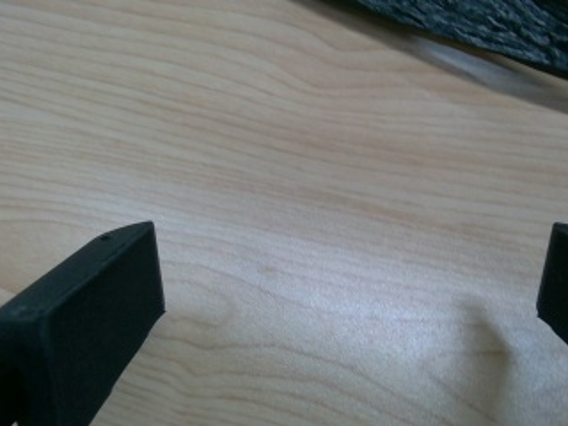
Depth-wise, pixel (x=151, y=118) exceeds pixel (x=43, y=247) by 2.5 centimeters.
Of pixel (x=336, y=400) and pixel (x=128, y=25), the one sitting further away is pixel (x=128, y=25).
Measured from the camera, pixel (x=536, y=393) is 9.4 centimeters away.
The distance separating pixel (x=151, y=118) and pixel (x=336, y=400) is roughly 11.7 centimeters.
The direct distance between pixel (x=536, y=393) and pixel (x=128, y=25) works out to 20.6 centimeters.
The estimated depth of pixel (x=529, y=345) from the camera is 10.0 centimeters.
